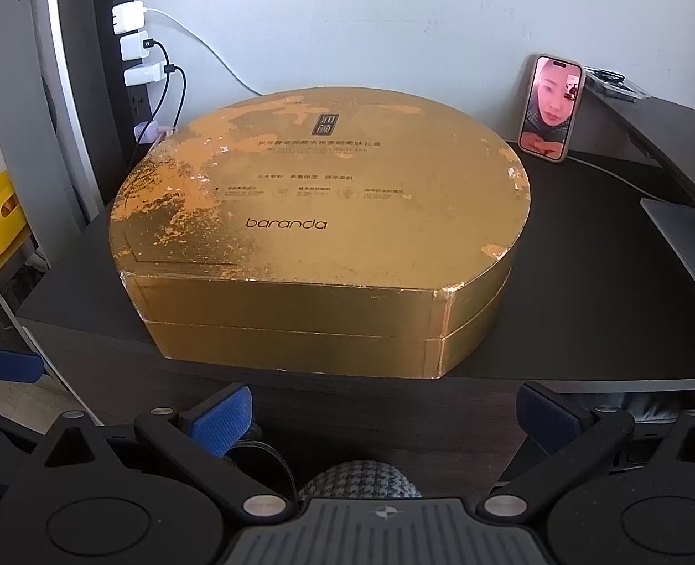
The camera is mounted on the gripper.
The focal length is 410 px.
Operator: Less than 45 cm between the lens and the dark desk at 593,285? Answer yes or no.
Robot: yes
Operator: Less than 20 cm between the lens and the phone at 550,107? Answer yes or no.
Robot: no
Operator: Less than 10 cm between the lens and the large gold box at 322,242? Answer yes or no.
Robot: no
Operator: Less than 18 cm between the lens and the spot at 638,134? Answer yes or no.
Robot: no
